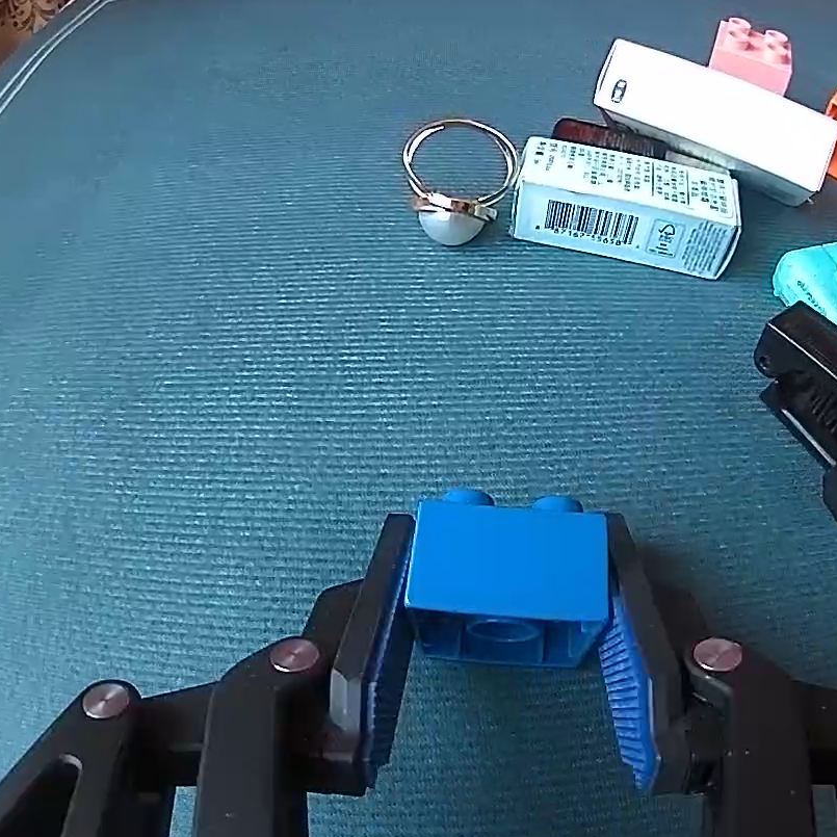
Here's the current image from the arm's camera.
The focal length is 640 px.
The blue brick seen at x=505, y=583 has a depth from the camera of 9.4 cm.
The camera is separated from the teal cushion seen at x=124, y=391 by 14.8 cm.
The range from the camera to the pink brick seen at x=759, y=57 is 20.8 cm.
Edge to edge, the blue brick seen at x=505, y=583 spans 3.1 cm.
